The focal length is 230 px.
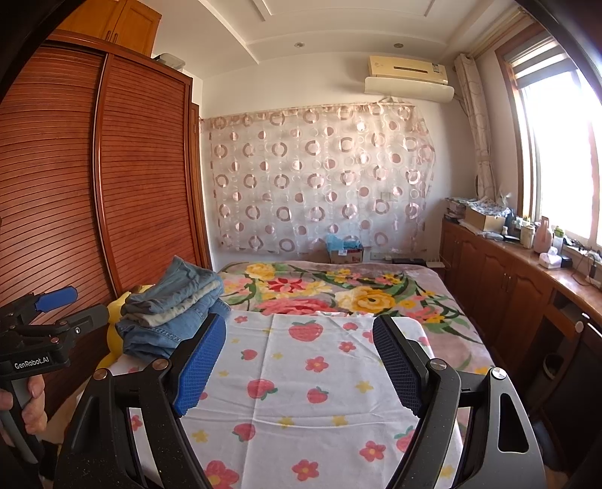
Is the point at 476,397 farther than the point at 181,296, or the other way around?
the point at 181,296

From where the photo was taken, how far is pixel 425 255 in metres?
2.03

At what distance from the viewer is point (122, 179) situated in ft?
2.79

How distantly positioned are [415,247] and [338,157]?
1097 millimetres

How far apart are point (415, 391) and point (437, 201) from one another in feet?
7.44

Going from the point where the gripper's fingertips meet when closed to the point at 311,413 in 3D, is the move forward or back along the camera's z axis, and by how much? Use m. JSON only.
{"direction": "forward", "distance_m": 0.161}

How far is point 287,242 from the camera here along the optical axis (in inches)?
91.62

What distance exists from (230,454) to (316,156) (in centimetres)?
218.1

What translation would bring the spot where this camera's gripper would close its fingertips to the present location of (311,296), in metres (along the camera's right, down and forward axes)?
(0.065, 0.155, 1.053)

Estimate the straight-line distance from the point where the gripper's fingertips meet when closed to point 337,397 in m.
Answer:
0.26

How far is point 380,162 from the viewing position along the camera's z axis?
1.91m

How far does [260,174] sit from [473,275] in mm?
2053

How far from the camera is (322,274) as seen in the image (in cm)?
145.3

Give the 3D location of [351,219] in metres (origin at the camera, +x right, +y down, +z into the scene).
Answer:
(0.499, -0.366, 2.136)

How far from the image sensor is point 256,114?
2006 mm

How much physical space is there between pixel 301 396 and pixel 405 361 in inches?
11.78

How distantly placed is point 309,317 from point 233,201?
2.05m

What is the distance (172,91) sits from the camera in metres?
1.04

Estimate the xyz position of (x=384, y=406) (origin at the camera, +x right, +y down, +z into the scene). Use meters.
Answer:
(0.129, 0.220, 0.286)

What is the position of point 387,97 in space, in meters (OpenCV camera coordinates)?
(0.832, -1.492, 1.706)

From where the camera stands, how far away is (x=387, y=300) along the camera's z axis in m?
1.11

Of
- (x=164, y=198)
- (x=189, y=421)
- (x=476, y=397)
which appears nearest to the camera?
(x=476, y=397)

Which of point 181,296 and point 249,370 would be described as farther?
point 181,296

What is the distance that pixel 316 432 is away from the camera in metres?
0.26

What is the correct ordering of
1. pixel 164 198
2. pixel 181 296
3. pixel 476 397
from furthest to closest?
1. pixel 164 198
2. pixel 181 296
3. pixel 476 397

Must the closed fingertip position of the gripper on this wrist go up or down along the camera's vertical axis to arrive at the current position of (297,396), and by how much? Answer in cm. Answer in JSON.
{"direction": "down", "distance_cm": 17.7}

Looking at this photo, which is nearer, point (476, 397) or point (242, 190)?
point (476, 397)
